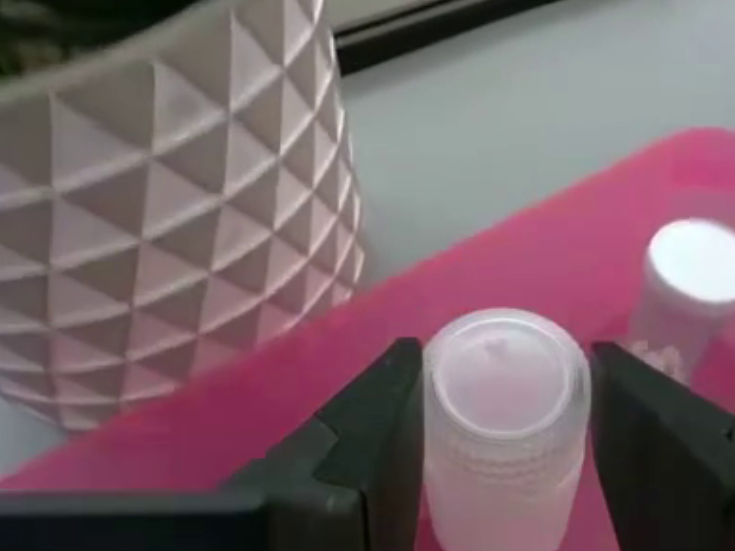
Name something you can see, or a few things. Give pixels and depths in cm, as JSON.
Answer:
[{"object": "white faceted pot", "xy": [89, 197], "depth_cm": 11.6}, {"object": "whitish translucent medicine bottle", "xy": [501, 409], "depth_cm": 10.1}]

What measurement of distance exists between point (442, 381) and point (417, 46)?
0.263 m

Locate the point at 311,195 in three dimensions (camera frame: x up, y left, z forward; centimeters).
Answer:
(2.1, 1.4, 16.4)

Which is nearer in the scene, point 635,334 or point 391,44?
point 635,334

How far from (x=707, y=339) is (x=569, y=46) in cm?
22.2

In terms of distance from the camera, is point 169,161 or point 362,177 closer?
point 169,161

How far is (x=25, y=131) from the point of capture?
10.6 centimetres

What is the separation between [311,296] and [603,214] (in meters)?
0.088

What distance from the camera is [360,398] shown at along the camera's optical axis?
0.082m

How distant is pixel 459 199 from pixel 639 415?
0.610 ft

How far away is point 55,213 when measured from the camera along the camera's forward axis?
0.116 meters

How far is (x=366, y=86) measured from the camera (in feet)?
1.026

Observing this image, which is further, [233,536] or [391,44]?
[391,44]

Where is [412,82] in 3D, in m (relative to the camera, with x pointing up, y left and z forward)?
(0.099, -0.023, 0.311)

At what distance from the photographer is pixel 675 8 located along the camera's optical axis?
0.330 m

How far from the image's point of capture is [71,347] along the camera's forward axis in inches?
5.80

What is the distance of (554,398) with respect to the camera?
10.0 cm

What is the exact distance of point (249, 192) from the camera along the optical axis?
0.139 metres
